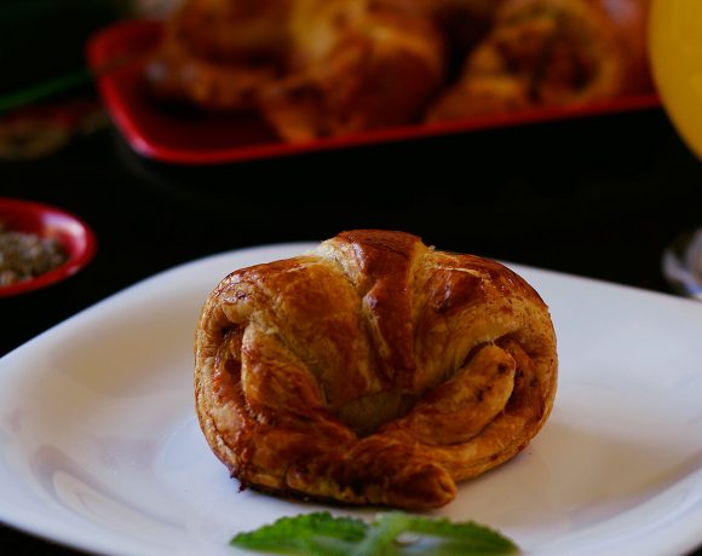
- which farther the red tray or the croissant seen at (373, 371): red tray
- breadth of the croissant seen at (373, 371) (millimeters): 106
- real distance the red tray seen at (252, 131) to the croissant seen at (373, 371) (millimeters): 339
